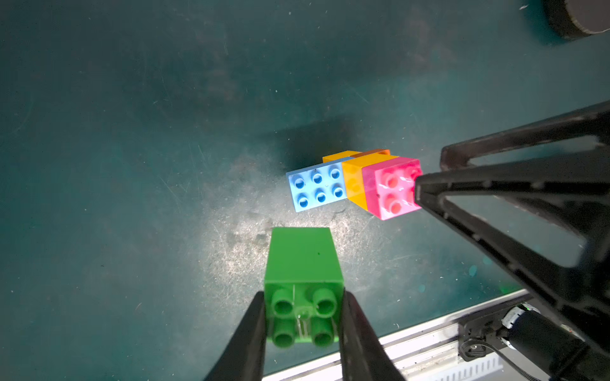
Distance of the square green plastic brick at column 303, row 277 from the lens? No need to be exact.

3 inches

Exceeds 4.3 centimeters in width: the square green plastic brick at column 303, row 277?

No

